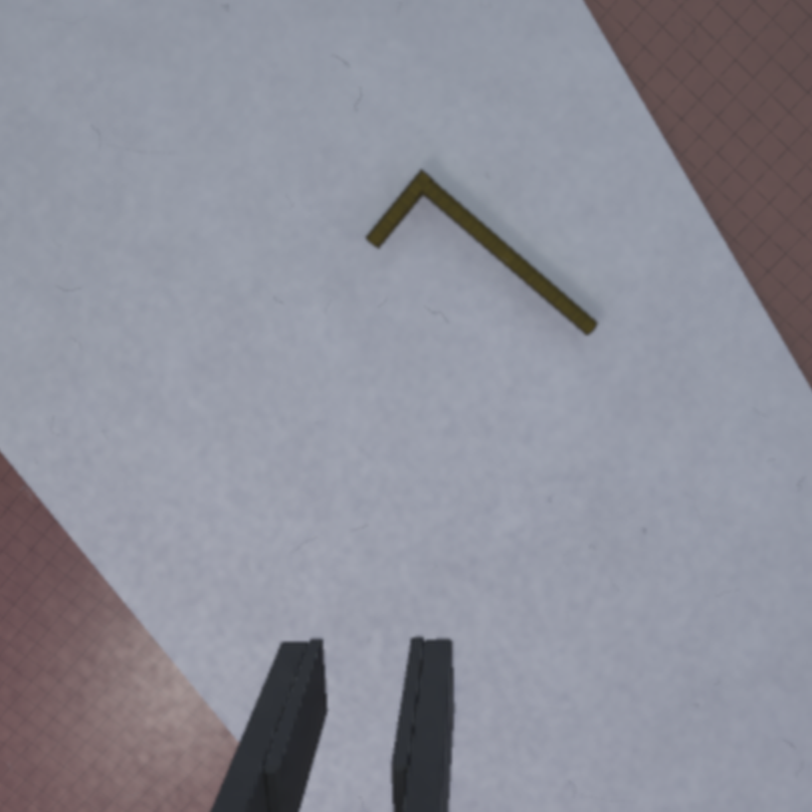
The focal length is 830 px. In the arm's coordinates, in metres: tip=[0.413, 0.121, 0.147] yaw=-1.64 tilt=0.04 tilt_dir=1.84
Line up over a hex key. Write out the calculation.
Hex key: pixel (483, 238)
Where the gripper would land: (466, 331)
Offset right in the picture ≈ 0.006 m
Offset up in the picture ≈ 0.032 m
Picture right, in the arm's axes = (cos(yaw), sin(yaw)) = (cos(-1.64), sin(-1.64)) = (-0.069, -0.998)
Picture up, in the arm's axes = (-sin(yaw), cos(yaw)) = (0.998, -0.069)
Move = offset right × picture right + offset up × picture up = 0.006 × (-0.069, -0.998) + 0.032 × (0.998, -0.069) = (0.032, -0.008) m
Goal = tip + move = (0.413, 0.121) + (0.032, -0.008) = (0.445, 0.113) m
Distance to move = √(0.032² + (-0.008)²) = 0.033 m
Lined up to begin with (within 0.02 m)? 0.033 ≥ 0.02, so no
